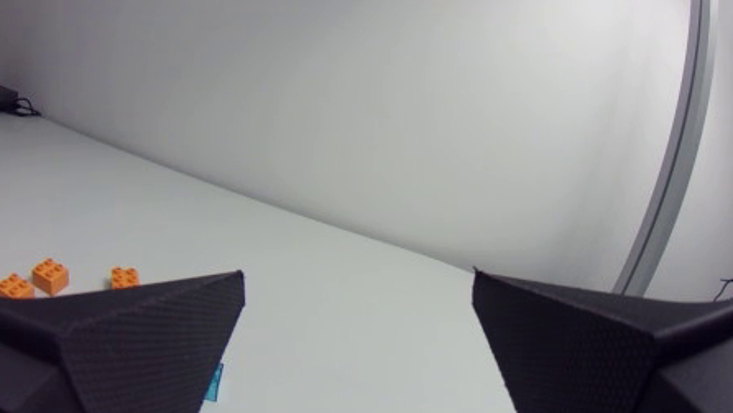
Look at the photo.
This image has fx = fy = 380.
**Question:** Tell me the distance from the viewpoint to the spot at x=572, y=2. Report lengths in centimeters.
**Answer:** It's 66.3 cm away.

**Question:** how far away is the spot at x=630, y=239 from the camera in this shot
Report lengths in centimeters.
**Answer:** The depth is 80.0 cm.

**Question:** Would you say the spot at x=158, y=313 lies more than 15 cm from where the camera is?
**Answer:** no

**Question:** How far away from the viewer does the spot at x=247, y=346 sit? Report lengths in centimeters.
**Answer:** About 34.4 cm from the camera.

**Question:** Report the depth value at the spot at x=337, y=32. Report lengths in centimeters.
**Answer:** About 71.2 cm.

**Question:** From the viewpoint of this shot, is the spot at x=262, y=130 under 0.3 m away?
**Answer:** no

